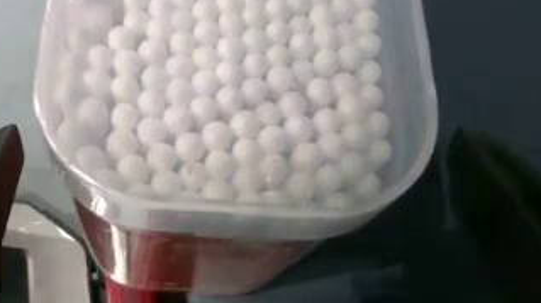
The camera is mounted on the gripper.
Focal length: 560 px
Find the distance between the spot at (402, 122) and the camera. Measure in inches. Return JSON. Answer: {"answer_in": 3.8}
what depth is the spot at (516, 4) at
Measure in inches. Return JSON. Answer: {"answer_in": 7.9}
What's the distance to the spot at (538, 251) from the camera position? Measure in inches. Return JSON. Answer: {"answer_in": 3.8}
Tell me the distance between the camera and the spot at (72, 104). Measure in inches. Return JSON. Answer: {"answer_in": 3.3}
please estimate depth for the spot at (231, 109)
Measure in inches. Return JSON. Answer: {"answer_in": 3.6}
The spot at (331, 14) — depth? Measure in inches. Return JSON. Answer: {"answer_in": 3.9}
